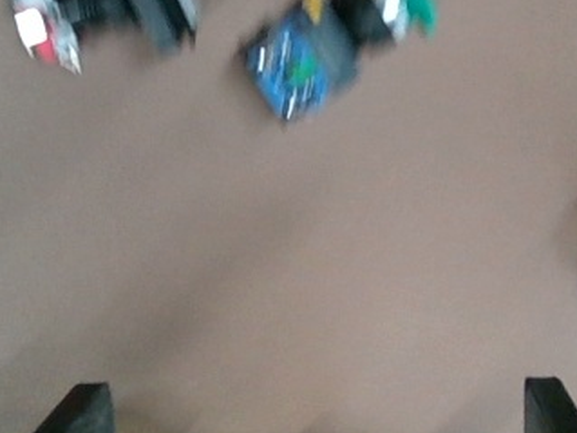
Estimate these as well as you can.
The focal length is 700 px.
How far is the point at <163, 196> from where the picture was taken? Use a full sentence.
The distance between the lens and the point at <163, 196> is 32.1 cm.
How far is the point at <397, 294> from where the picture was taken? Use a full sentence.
The distance between the lens and the point at <397, 294> is 37.9 cm.
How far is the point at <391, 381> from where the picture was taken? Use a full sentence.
The distance between the lens and the point at <391, 381> is 40.8 cm.
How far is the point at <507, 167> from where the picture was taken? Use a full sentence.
The distance between the lens and the point at <507, 167> is 35.8 cm.
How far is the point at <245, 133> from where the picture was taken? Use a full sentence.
The distance between the lens and the point at <245, 133> is 31.5 cm.
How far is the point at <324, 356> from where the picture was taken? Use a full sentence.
The distance between the lens and the point at <324, 356> is 38.8 cm.
